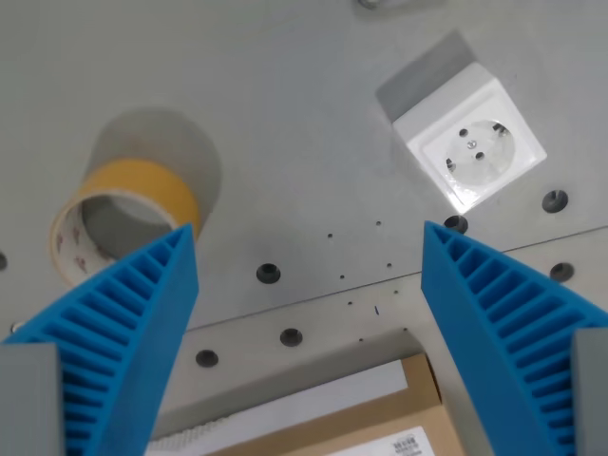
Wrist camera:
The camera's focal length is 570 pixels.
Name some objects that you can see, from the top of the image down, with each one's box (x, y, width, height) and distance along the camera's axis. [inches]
- white power socket: [393, 63, 153, 151]; 13.8 in
- yellow tape roll: [49, 159, 152, 127]; 15.1 in
- brown cardboard box: [213, 354, 252, 102]; 16.4 in

